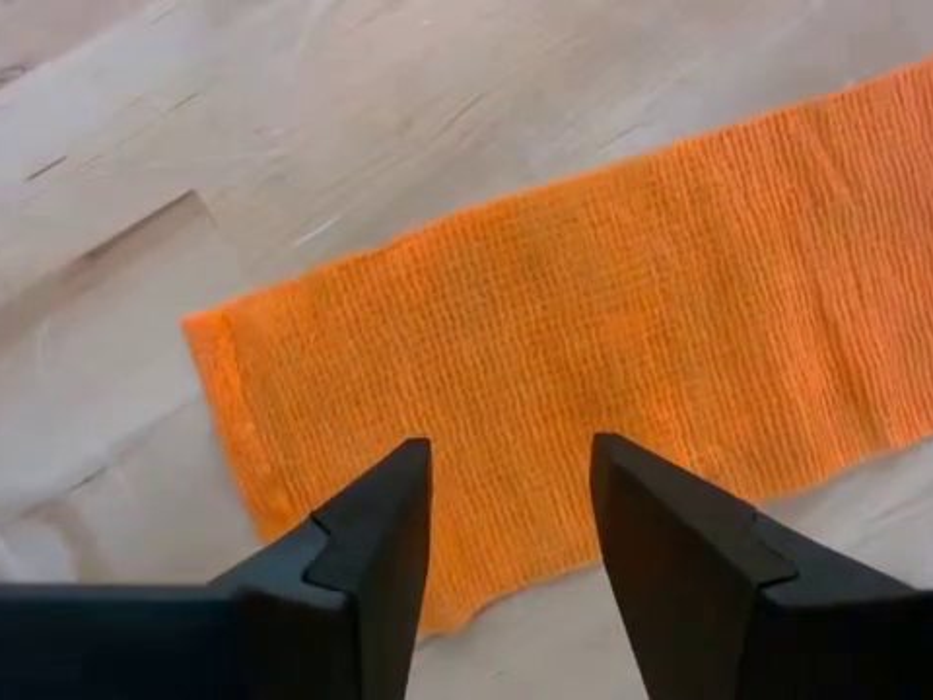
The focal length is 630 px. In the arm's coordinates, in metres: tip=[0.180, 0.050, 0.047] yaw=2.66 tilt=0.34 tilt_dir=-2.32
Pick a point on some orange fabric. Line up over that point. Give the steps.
Orange fabric: at (772, 298)
Where the gripper would land: (475, 420)
Gap right in the image ≈ 0.087 m
Gap up in the image ≈ 0.034 m
Image right, in the arm's axes = (cos(yaw), sin(yaw)) = (cos(2.66), sin(2.66)) = (-0.886, 0.463)
Image up, in the arm's axes = (-sin(yaw), cos(yaw)) = (-0.463, -0.886)
Move = gap right × image right + gap up × image up = 0.087 × (-0.886, 0.463) + 0.034 × (-0.463, -0.886) = (-0.093, 0.010) m
New position = tip + move = (0.180, 0.050) + (-0.093, 0.010) = (0.087, 0.060) m
Length of the move = √((-0.093)² + 0.010²) = 0.094 m
Already lined up (within 0.02 m)? 0.094 ≥ 0.02, so no
